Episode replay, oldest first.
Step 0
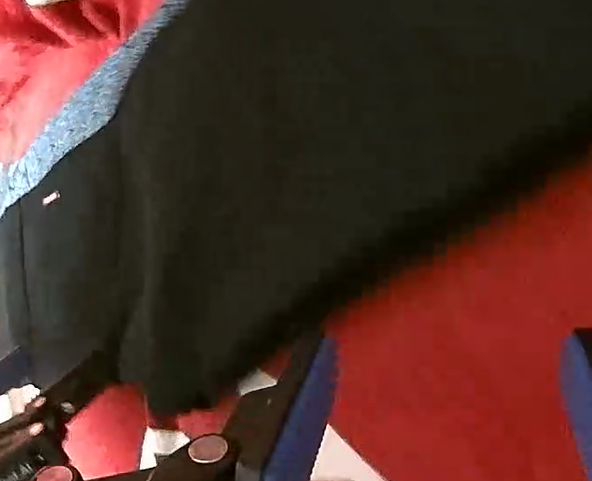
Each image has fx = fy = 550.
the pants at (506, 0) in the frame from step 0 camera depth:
5.7 inches
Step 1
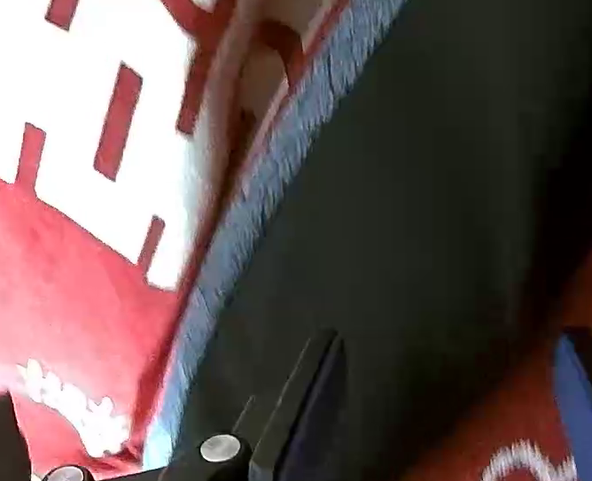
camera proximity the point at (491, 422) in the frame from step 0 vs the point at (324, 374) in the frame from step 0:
the point at (324, 374) in the frame from step 0
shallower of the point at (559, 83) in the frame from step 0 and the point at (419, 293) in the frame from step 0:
the point at (559, 83) in the frame from step 0
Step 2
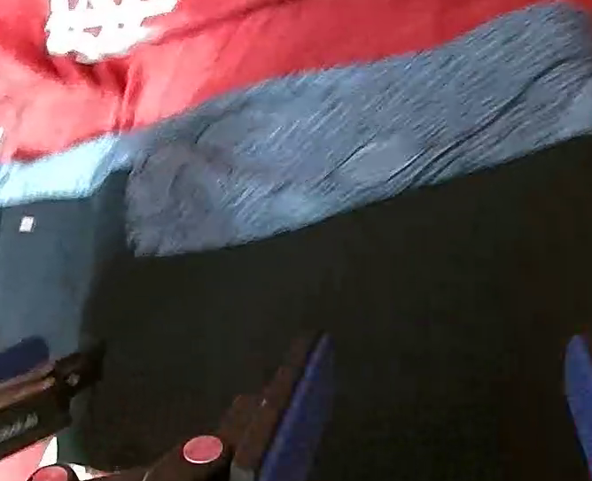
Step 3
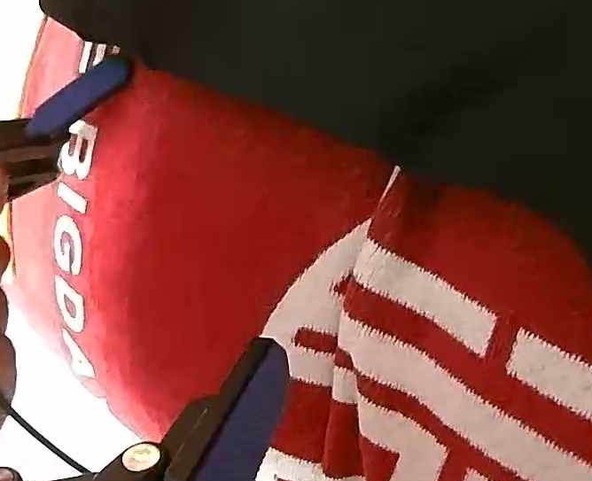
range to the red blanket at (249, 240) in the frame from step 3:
9.0 inches
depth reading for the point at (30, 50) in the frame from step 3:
13.9 inches
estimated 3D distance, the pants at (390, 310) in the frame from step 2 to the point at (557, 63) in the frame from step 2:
4.4 inches
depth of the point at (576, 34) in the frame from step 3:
5.0 inches
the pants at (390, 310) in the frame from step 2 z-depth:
7.9 inches
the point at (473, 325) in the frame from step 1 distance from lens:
5.3 inches
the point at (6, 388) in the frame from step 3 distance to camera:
6.9 inches
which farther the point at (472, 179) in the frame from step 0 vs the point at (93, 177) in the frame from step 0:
the point at (93, 177) in the frame from step 0
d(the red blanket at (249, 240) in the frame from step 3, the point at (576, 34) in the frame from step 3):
5.9 inches
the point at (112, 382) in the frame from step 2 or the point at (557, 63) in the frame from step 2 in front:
the point at (557, 63) in the frame from step 2
